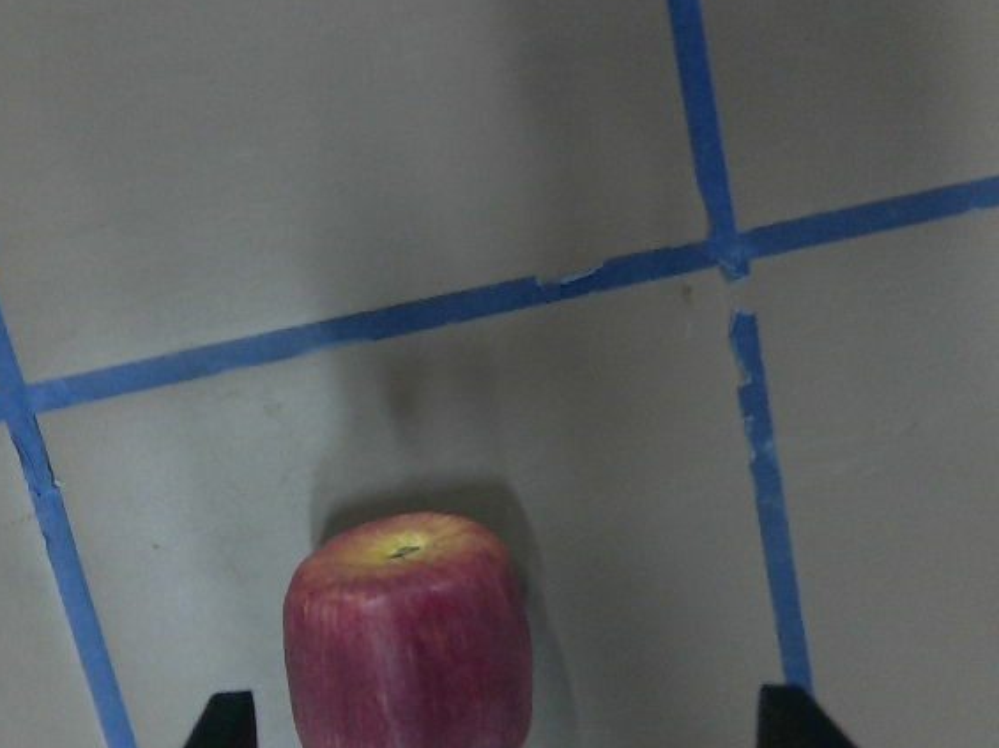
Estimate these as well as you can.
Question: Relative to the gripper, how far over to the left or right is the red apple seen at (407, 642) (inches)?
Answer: left: 0.8 inches

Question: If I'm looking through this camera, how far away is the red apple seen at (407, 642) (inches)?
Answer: roughly 8.4 inches

